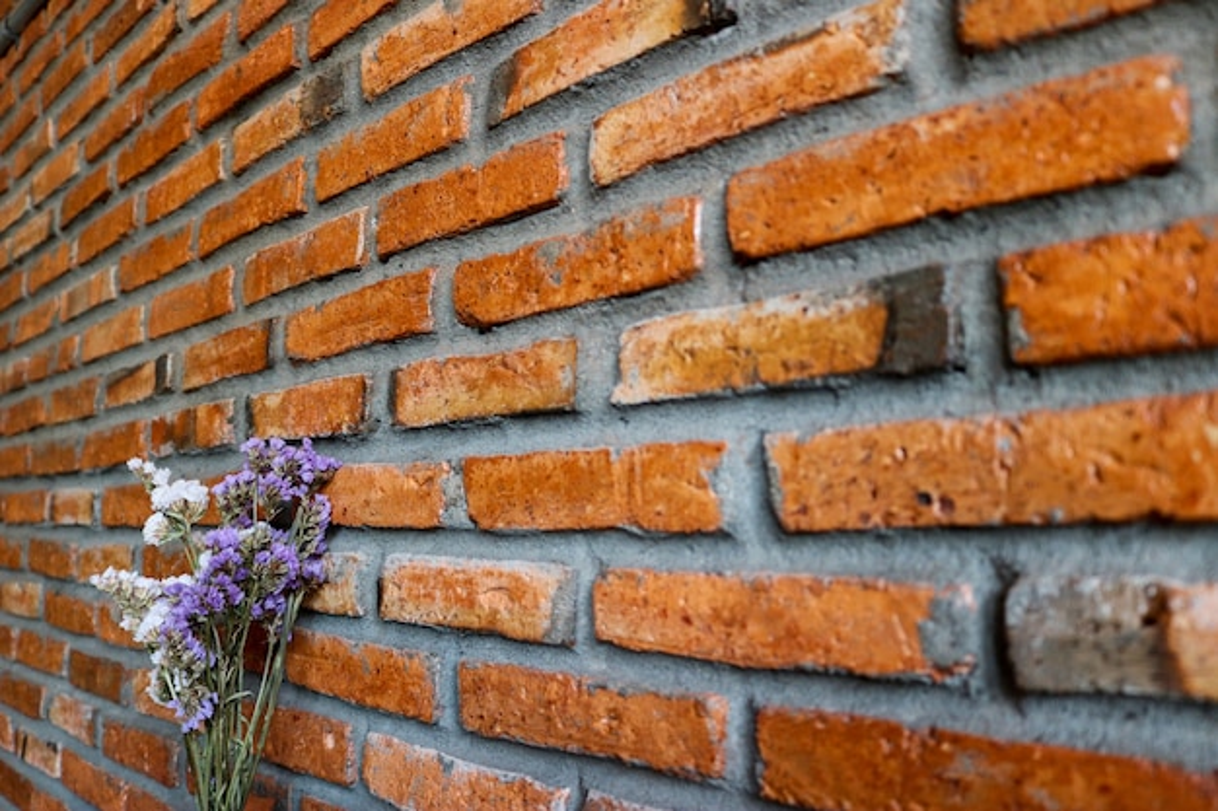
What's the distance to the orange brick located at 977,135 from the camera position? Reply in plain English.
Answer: About 448mm.
